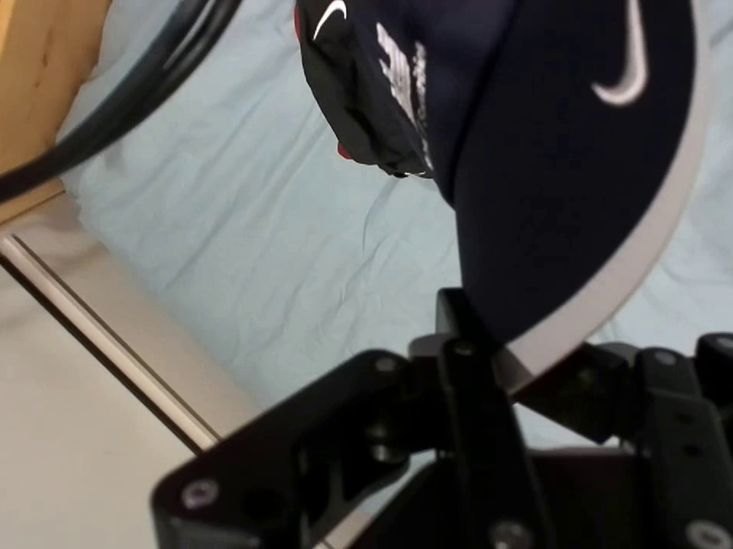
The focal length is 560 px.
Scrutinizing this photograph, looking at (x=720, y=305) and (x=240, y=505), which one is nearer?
(x=240, y=505)

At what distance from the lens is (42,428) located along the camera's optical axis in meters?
1.319

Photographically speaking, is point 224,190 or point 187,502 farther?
point 224,190

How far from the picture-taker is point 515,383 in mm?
132

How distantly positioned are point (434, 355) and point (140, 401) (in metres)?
1.504

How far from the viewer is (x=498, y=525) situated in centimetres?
7.0

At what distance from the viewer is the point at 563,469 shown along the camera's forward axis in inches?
3.64

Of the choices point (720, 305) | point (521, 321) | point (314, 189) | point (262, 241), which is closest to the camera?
point (521, 321)

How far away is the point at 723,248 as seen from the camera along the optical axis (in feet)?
1.936

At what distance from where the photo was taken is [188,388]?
1.372 m

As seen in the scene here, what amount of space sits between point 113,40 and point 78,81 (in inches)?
4.05

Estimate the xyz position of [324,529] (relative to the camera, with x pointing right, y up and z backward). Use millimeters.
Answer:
(-8, -47, -102)

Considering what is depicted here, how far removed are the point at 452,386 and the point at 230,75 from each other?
0.730 metres

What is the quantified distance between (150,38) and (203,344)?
603 millimetres

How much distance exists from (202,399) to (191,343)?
203 millimetres

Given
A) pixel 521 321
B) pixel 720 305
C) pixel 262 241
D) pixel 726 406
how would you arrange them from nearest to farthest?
pixel 726 406 < pixel 521 321 < pixel 720 305 < pixel 262 241

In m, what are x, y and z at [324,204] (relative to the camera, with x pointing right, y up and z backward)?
(-0.059, 0.100, -0.804)

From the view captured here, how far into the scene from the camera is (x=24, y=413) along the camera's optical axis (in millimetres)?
1313

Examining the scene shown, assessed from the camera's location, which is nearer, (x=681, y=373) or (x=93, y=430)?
(x=681, y=373)

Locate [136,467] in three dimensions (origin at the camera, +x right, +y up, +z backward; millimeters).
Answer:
(-572, -482, -1405)

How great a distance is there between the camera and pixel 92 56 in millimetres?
817

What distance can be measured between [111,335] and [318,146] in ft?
2.844

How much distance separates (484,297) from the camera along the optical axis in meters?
0.146
